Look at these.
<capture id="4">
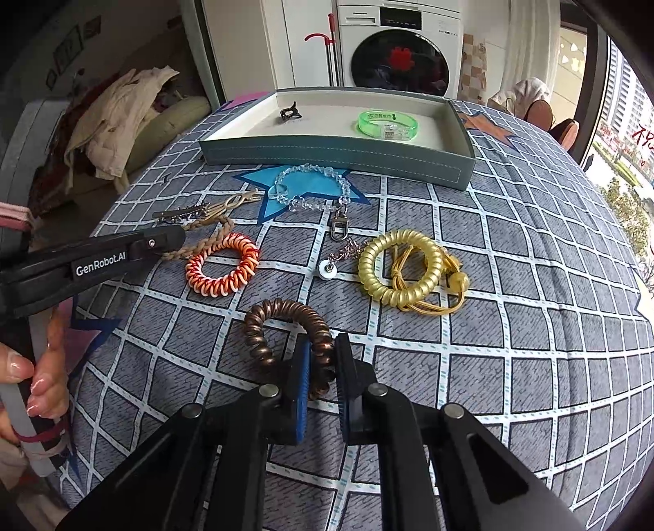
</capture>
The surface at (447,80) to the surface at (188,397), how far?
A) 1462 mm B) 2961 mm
A
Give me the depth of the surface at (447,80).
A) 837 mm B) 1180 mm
A
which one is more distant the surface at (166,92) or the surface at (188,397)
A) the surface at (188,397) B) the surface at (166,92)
B
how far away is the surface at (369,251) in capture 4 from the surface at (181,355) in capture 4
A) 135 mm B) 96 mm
A
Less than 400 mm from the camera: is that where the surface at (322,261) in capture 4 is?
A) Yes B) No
A
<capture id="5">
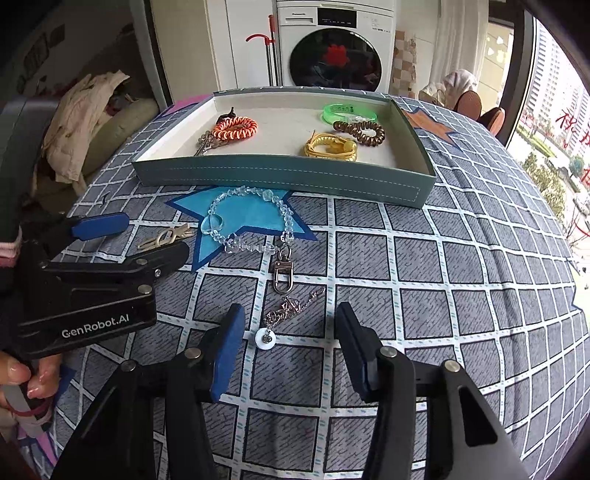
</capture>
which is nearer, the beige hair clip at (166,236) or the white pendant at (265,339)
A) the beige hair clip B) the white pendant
B
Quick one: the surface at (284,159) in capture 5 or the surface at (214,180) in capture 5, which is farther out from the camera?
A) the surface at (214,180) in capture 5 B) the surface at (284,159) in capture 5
A
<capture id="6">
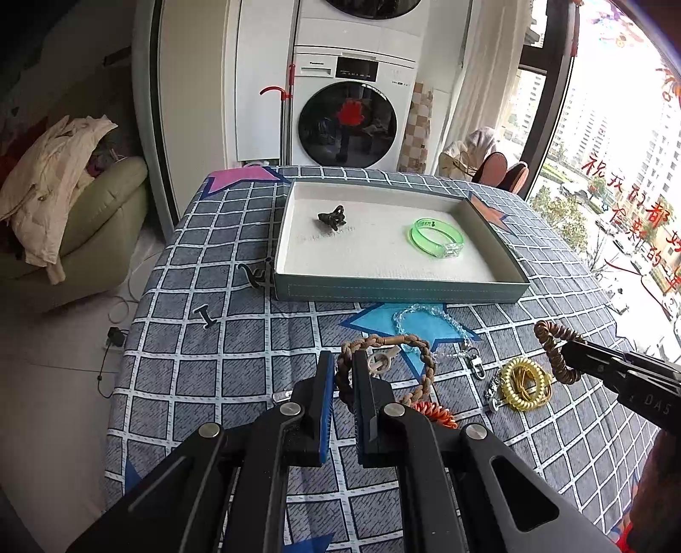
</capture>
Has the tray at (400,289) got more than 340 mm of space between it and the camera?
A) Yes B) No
B
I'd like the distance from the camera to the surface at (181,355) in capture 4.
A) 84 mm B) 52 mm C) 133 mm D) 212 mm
C
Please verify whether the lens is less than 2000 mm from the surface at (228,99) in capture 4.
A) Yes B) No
A
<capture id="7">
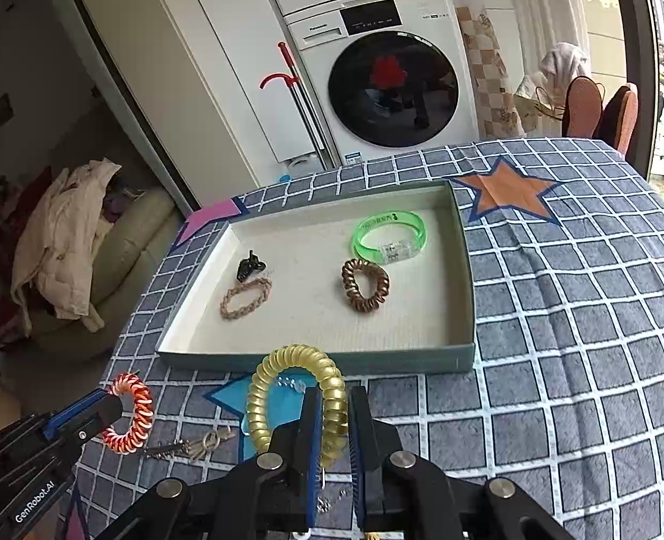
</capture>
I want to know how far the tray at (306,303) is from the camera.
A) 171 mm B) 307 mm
B
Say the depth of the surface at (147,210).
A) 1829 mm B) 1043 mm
B
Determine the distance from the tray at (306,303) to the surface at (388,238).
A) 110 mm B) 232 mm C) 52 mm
A
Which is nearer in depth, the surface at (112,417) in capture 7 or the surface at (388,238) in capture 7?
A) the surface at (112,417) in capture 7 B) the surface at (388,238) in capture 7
A
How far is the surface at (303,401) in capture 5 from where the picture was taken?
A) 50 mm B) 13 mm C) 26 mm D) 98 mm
D
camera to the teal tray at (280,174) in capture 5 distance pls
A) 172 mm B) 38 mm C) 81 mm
A
